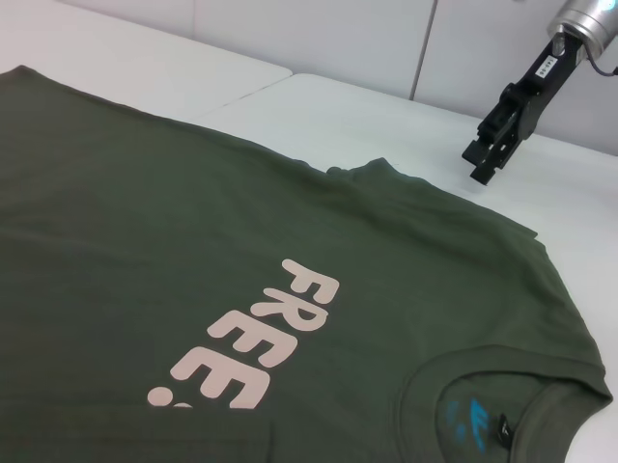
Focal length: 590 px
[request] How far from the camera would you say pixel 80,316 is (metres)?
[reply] approx. 0.365 m
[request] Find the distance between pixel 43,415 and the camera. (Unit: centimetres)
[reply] approx. 29.9 cm
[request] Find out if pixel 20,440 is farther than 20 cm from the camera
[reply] yep
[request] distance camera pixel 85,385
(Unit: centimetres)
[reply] approx. 31.9 cm
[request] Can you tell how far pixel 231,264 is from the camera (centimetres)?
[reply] approx. 43.6 cm
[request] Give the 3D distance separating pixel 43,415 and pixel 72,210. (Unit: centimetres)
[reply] approx. 20.9 cm
